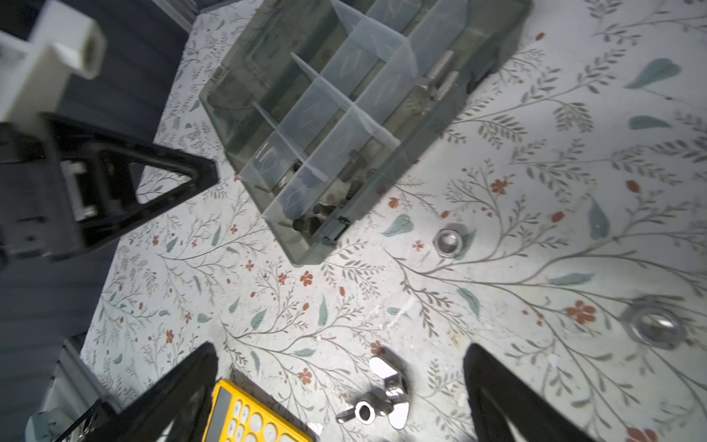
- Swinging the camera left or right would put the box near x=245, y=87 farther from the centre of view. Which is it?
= right
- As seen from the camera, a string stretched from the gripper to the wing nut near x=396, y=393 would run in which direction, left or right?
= right
